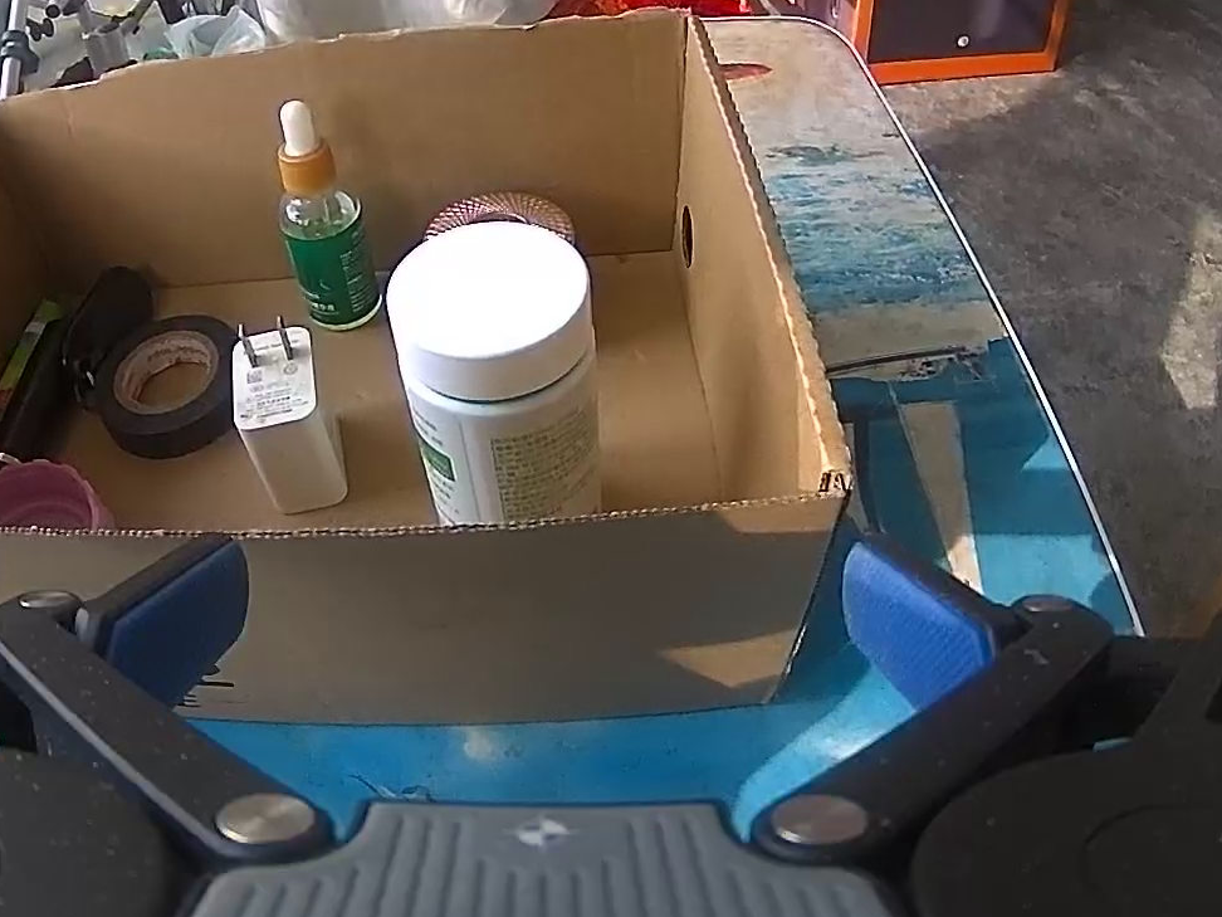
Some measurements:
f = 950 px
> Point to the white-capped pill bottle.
(x=497, y=374)
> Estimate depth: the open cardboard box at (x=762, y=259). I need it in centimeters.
24.8 cm
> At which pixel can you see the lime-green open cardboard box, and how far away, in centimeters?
not in view
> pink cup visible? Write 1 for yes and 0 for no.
1
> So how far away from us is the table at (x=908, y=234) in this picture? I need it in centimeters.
42.1 cm
